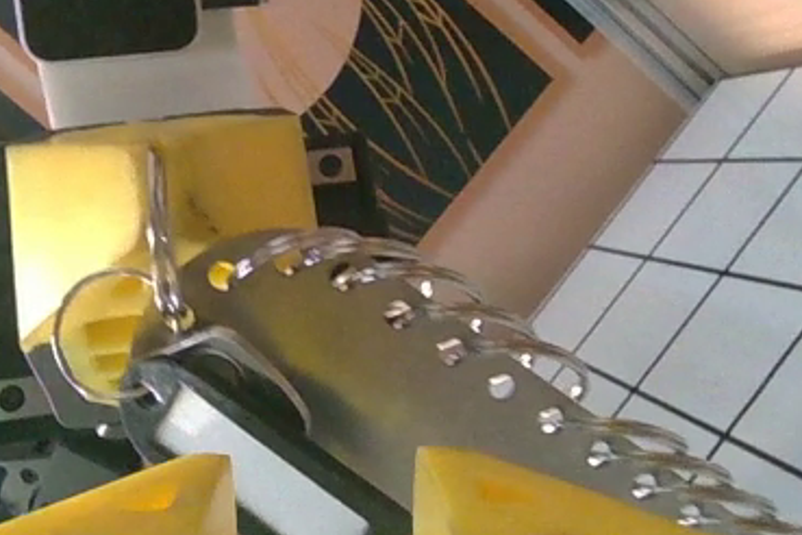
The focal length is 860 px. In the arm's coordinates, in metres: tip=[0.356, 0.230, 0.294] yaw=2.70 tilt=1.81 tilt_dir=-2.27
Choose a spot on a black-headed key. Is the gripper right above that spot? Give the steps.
Black-headed key: at (264, 453)
Going straight down, the gripper lands: below the picture
Error right in the picture ≈ -0.010 m
Error up in the picture ≈ 0.023 m
Picture right, in the arm's axes = (cos(yaw), sin(yaw)) = (cos(2.70), sin(2.70)) = (-0.904, 0.427)
Picture up, in the arm's axes = (-sin(yaw), cos(yaw)) = (-0.427, -0.904)
Move = error right · picture right + error up · picture up = -0.010 · (-0.904, 0.427) + 0.023 · (-0.427, -0.904) = (-0.001, -0.025) m
New position = tip + move = (0.356, 0.230) + (-0.001, -0.025) = (0.355, 0.205) m
Distance to move = √((-0.001)² + (-0.025)²) = 0.025 m
Lined up (within 0.02 m)? 0.025 ≥ 0.02, so no
